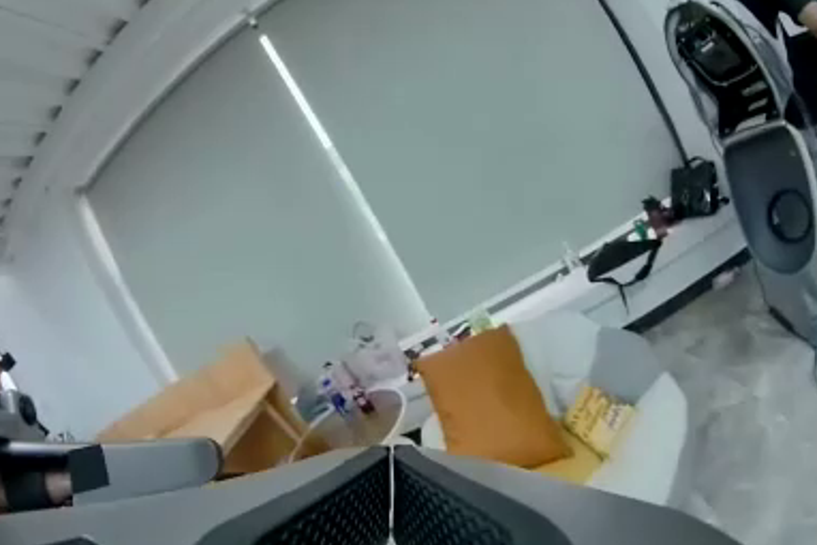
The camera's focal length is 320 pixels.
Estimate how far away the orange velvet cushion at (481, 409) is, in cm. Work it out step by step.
Physical size ≈ 33.9 cm
Opposite edges: (440, 425), (537, 390)
Size in pixels = √((537 − 440)² + (425 − 390)²) = 103 px
Depth = focal length × physical size / size in pixels = 320 × 33.9 / 103 = 105.3 cm
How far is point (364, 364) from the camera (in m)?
1.71
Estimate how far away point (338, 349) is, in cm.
181.5
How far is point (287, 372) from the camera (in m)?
1.90
